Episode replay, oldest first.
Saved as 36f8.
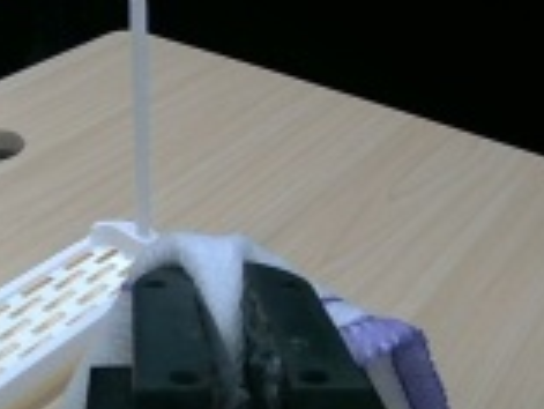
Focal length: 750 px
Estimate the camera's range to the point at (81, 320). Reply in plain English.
The distance from the camera to the point at (81, 320) comes out to 361 mm.
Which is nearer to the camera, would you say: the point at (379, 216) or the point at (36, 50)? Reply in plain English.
Of the point at (379, 216) and the point at (36, 50), the camera is closer to the point at (379, 216).
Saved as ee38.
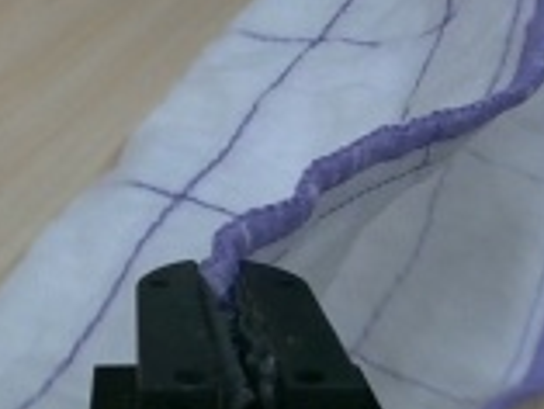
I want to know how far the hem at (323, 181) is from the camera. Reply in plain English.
The range from the camera to the hem at (323, 181) is 153 mm.
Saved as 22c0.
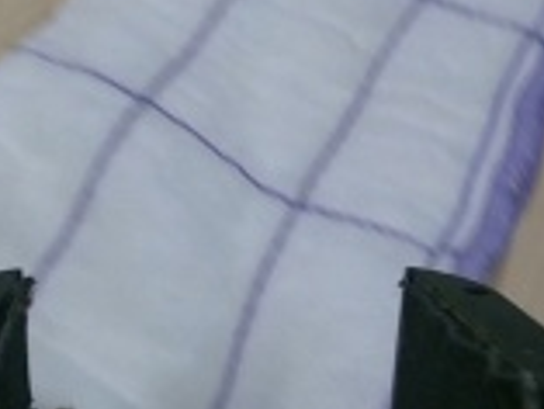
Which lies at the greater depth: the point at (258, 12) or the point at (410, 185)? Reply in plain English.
Measured from the camera, the farther of the point at (258, 12) and the point at (410, 185) is the point at (258, 12).
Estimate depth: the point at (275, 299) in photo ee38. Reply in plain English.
The depth of the point at (275, 299) in photo ee38 is 96 mm.
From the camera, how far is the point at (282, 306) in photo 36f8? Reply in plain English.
The scene depth at the point at (282, 306) in photo 36f8 is 97 mm.
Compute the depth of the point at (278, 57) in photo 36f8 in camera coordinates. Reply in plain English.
The z-distance from the camera to the point at (278, 57) in photo 36f8 is 1298 mm.
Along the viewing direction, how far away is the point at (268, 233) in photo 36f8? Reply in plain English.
As far as I can tell, the point at (268, 233) in photo 36f8 is 483 mm from the camera.
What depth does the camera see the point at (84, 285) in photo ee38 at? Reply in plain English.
The estimated depth of the point at (84, 285) in photo ee38 from the camera is 201 mm.
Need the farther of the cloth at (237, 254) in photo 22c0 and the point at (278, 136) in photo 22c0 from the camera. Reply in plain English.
Depth comparison of the cloth at (237, 254) in photo 22c0 and the point at (278, 136) in photo 22c0: the farther is the point at (278, 136) in photo 22c0.
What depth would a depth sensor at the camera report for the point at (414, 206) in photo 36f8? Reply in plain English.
Measured from the camera, the point at (414, 206) in photo 36f8 is 525 mm away.
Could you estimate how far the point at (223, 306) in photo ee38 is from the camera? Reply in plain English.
Looking through the camera, the point at (223, 306) in photo ee38 is about 102 mm away.
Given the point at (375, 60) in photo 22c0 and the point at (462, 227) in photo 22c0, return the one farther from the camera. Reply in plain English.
Of the pair the point at (375, 60) in photo 22c0 and the point at (462, 227) in photo 22c0, the one farther out is the point at (375, 60) in photo 22c0.
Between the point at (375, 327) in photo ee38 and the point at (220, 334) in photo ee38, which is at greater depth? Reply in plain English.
Looking at the point at (375, 327) in photo ee38 and the point at (220, 334) in photo ee38, the one further back is the point at (375, 327) in photo ee38.
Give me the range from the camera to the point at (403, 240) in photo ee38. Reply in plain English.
The point at (403, 240) in photo ee38 appears at a camera distance of 228 mm.
